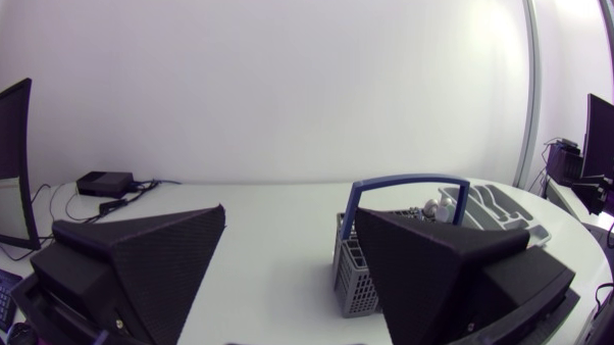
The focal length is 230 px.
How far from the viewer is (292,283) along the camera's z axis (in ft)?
1.285

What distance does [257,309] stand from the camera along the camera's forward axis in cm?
32.7

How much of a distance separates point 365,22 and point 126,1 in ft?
2.938

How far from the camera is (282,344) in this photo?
26.7 centimetres

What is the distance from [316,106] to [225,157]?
35.3 cm

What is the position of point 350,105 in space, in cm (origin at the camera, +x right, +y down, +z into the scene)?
(14.9, -22.5, 75.3)

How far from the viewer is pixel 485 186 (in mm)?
665

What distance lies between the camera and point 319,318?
317 mm

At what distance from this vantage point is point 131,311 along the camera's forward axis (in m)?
0.036

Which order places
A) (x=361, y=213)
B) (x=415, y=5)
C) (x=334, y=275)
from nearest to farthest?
(x=361, y=213) → (x=334, y=275) → (x=415, y=5)

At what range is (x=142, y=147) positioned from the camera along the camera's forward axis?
695 millimetres

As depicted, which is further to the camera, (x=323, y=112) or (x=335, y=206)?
(x=323, y=112)

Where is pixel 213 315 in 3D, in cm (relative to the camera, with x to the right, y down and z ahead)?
(-14.5, 23.6, 30.0)

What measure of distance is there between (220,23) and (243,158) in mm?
464

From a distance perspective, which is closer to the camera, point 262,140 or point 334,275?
point 334,275

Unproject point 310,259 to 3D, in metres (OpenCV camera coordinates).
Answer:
(0.009, 0.181, 0.455)

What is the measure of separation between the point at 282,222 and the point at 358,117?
44.0 centimetres

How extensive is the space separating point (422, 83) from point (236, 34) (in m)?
0.693

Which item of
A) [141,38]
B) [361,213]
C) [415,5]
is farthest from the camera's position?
[415,5]

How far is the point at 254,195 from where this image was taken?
2.364 feet

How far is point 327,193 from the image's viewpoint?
752 millimetres

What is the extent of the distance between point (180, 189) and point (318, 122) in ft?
1.751
